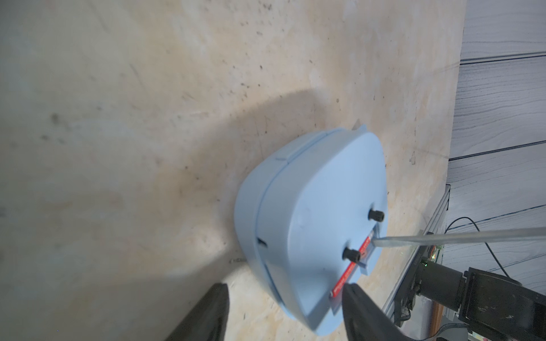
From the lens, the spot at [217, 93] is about 0.077m away.
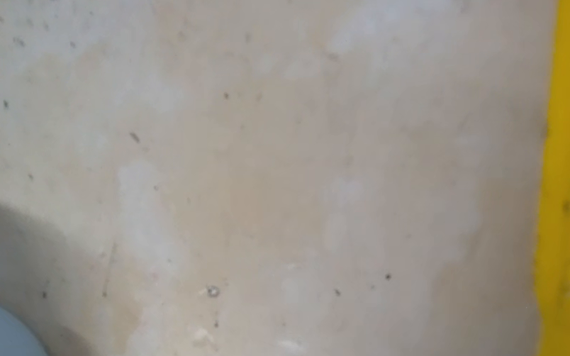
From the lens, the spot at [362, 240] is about 0.087m away.
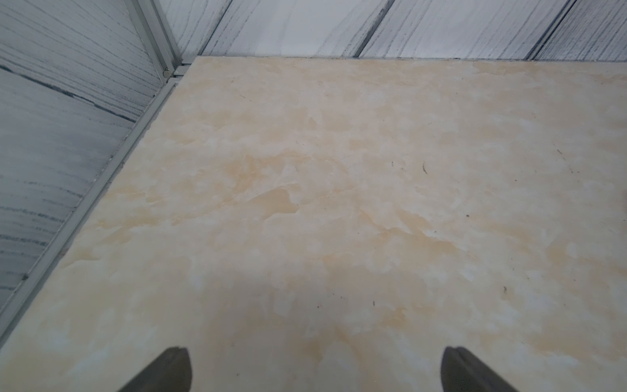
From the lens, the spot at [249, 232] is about 0.198m away.
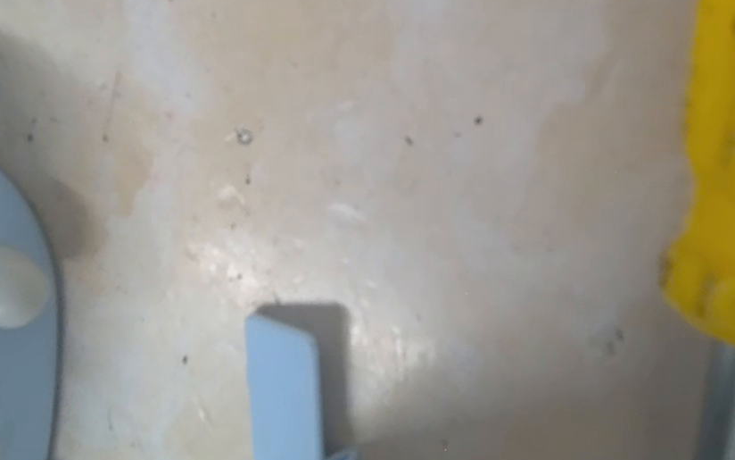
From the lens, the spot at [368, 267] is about 0.093m away.
